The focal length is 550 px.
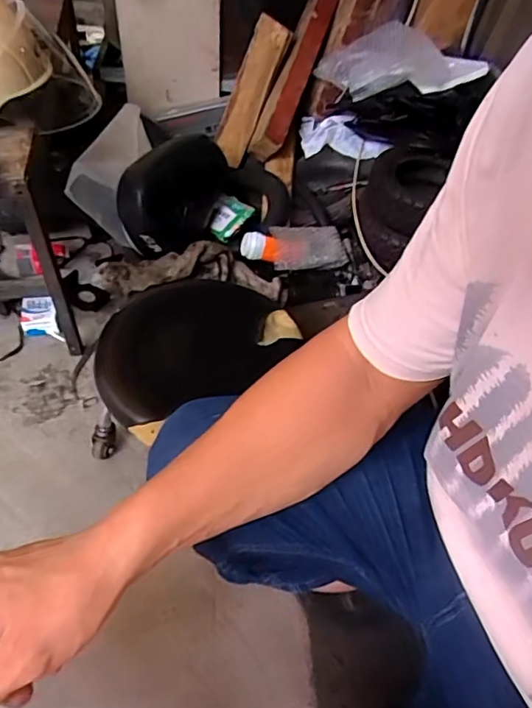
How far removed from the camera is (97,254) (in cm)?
123.4

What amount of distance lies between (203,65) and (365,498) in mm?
1270

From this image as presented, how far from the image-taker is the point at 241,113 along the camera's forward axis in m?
1.37

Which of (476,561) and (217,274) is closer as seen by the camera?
(476,561)

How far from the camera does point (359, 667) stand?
0.73 metres

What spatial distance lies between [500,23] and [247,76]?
602mm

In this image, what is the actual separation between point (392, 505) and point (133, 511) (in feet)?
0.81

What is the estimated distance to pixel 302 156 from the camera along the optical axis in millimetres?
1350

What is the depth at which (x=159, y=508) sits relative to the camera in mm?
356

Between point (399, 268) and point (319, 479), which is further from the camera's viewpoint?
point (319, 479)

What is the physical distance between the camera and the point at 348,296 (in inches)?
45.77

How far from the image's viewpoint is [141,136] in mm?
1295

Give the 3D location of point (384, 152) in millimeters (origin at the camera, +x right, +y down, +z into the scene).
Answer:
(260, -444, 1202)

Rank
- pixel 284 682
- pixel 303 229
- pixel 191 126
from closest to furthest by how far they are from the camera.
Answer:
1. pixel 284 682
2. pixel 303 229
3. pixel 191 126

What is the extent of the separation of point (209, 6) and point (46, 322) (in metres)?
0.86

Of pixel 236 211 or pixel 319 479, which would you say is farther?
pixel 236 211

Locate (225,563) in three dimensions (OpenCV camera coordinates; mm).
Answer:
(-35, 185, 482)

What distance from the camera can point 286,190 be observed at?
130.6 cm

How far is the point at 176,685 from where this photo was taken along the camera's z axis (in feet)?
2.37

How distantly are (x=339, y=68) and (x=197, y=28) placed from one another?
372mm

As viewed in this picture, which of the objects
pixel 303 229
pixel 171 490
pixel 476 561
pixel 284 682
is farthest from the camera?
pixel 303 229

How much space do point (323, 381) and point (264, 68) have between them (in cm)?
115.6

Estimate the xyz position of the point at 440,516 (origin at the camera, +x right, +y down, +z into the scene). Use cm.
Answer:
(14.2, 13.3, 44.6)
